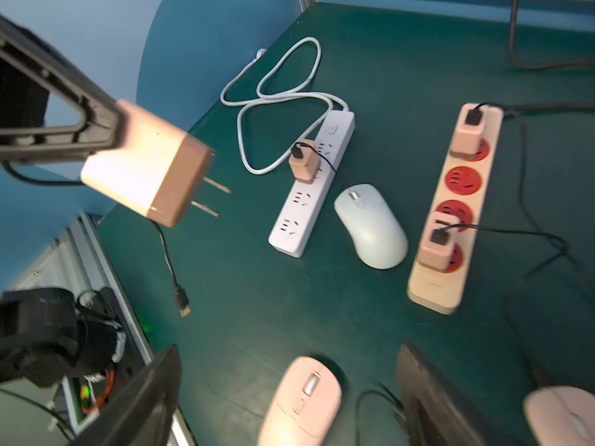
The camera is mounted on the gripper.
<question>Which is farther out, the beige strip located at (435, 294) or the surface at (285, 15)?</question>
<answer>The surface at (285, 15)</answer>
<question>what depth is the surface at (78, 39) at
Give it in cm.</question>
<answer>44.0 cm</answer>
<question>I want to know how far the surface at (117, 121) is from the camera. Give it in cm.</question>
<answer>10.7 cm</answer>
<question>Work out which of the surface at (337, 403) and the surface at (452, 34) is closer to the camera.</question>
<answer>The surface at (337, 403)</answer>
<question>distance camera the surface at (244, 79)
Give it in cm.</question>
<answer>62.4 cm</answer>
